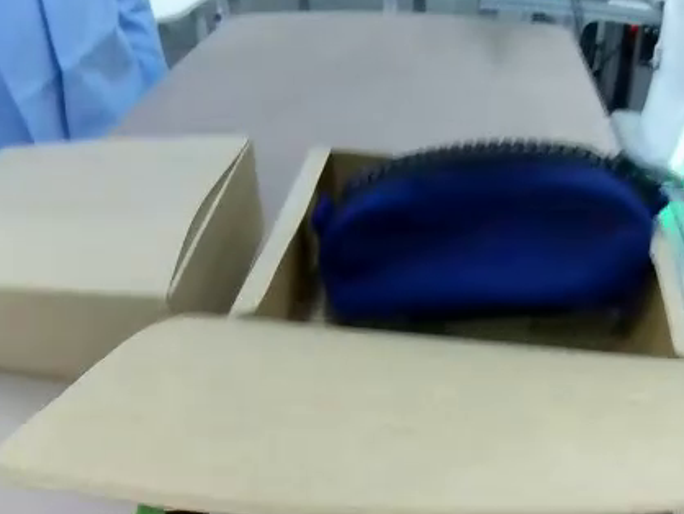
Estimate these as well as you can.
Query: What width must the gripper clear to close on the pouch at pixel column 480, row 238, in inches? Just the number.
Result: 4.2
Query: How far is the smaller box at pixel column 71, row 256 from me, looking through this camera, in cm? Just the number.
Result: 33.6
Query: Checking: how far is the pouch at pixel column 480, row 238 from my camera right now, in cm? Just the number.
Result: 35.0
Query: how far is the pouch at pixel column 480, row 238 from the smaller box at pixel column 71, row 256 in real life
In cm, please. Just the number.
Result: 24.9
